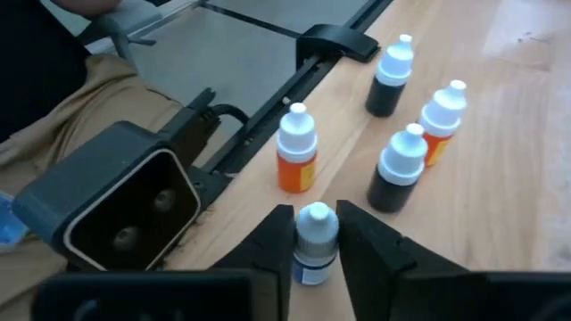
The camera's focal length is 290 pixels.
1. Sharing only one half of the picture, right or left, which half would mostly leave out the white cap at <401, 159>?
left
2. If something struck the white cap at <401, 159> on its left as seen in the photo, would the white cap at <401, 159> move toward the middle or the edge of the frame?
the edge
